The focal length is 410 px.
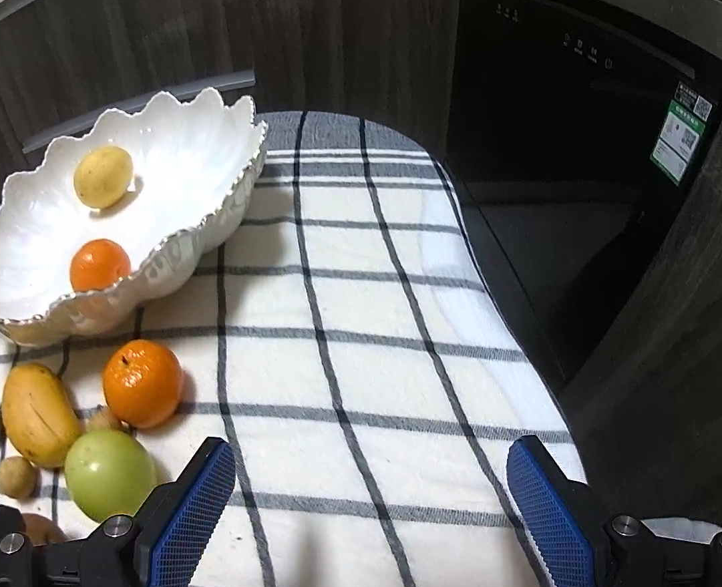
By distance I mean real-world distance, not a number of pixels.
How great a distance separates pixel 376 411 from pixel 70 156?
0.39 metres

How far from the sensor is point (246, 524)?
16.4 centimetres

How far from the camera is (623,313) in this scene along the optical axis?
379mm

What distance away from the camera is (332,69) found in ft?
2.46

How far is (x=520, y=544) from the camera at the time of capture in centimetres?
15.1

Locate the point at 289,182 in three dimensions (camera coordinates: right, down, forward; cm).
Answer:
(-6.1, -9.6, 34.2)

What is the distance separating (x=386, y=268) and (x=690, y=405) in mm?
309

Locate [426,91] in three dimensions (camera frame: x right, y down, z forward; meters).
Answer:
(0.138, -0.442, 0.810)

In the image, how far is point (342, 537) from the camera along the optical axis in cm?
15.9

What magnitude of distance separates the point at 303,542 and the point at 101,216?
32.5 cm

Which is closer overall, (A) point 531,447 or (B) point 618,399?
(A) point 531,447

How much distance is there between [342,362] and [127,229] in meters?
0.23

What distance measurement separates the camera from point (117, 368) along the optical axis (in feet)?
0.60

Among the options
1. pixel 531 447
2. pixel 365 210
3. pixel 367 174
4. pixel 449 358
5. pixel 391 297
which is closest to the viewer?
pixel 531 447

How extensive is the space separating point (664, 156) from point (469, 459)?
313 millimetres

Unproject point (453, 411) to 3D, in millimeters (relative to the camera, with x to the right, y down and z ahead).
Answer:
(47, 60, 200)

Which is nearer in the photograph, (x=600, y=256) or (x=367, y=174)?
(x=367, y=174)

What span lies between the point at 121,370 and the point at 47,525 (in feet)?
0.30

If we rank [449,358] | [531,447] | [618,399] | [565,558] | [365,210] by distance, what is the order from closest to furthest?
[565,558] → [531,447] → [449,358] → [365,210] → [618,399]

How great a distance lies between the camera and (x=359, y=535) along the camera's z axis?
0.525 ft

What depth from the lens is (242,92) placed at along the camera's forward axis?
74.9 cm

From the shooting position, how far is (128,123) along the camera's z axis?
13.65 inches

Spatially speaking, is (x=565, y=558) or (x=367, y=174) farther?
(x=367, y=174)
